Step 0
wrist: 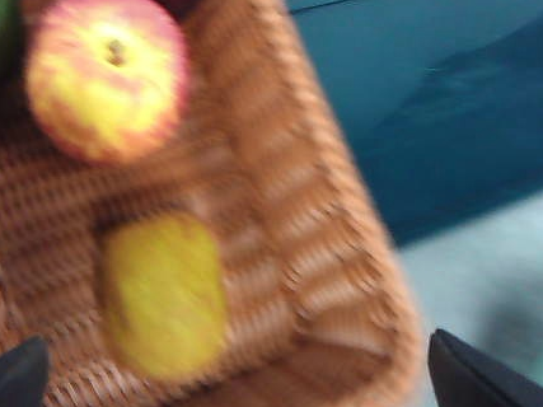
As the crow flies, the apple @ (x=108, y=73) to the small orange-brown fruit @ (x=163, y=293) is 9.1 centimetres.
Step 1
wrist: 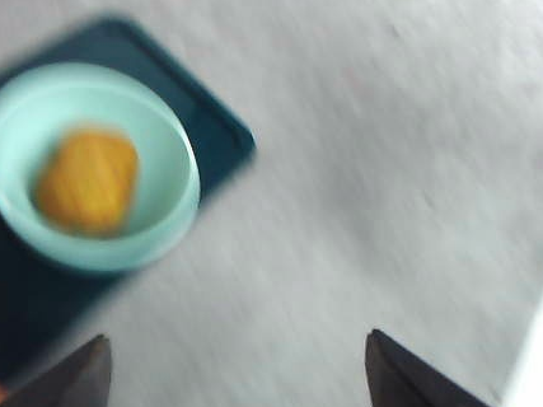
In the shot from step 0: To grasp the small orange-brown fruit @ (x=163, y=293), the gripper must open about 5.1 centimetres.
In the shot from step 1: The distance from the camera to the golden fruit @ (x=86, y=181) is 34.6 centimetres.
